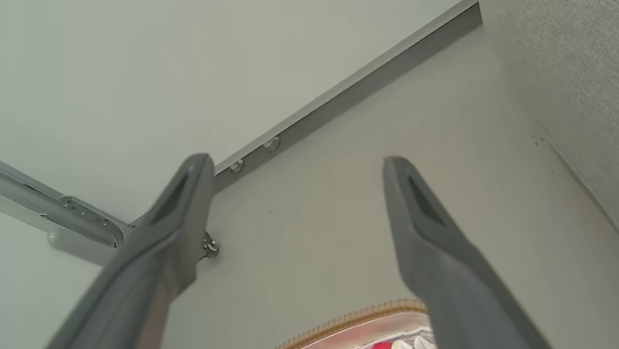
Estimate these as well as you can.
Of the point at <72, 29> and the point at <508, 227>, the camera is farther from the point at <72, 29>.
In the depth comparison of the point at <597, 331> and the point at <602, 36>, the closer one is the point at <602, 36>.
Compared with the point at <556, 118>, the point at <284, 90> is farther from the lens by 429mm.
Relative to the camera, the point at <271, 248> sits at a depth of 814mm.
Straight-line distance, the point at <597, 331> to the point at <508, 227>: 152mm.
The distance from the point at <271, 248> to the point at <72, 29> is 497mm.
